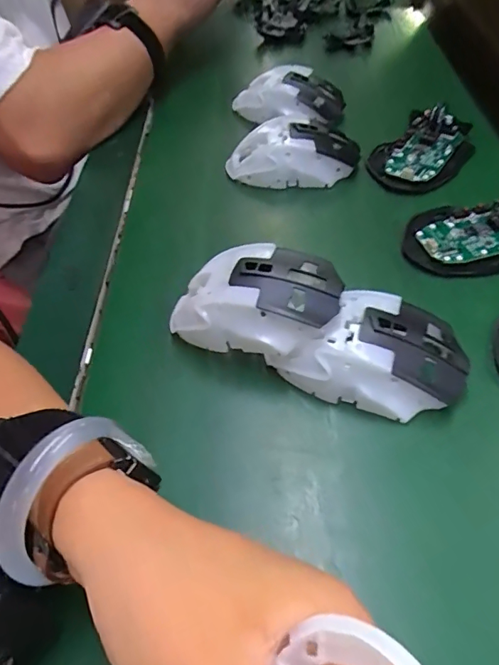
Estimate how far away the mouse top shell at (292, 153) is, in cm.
40.8
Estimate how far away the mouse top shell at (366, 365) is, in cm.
27.1
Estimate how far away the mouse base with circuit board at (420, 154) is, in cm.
40.7
